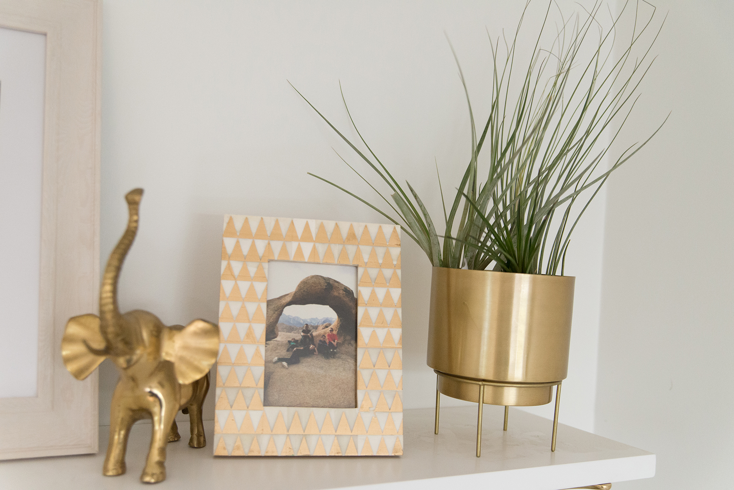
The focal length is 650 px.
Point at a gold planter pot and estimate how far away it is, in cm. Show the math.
Location: (499, 338)
Edges: (432, 294), (564, 378)
Size in pixels = √((564 - 432)² + (378 - 294)²) = 156 px
Real size ≈ 13.1 cm
Depth = focal length × real size / size in pixels = 650 × 13.1 / 156 = 54.6 cm
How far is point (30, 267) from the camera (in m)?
0.506
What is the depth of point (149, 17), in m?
0.594
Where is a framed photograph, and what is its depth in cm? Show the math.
Location: (308, 340)
Edges: (308, 221), (310, 454)
Size in pixels = √((310 - 308)² + (454 - 221)²) = 233 px
Real size ≈ 19.5 cm
Depth = focal length × real size / size in pixels = 650 × 19.5 / 233 = 54.4 cm
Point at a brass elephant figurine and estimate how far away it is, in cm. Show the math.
Location: (142, 365)
Edges: (125, 198), (164, 478)
Size in pixels = √((164 - 125)² + (478 - 198)²) = 283 px
Real size ≈ 20.4 cm
Depth = focal length × real size / size in pixels = 650 × 20.4 / 283 = 46.9 cm
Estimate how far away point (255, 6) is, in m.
0.632
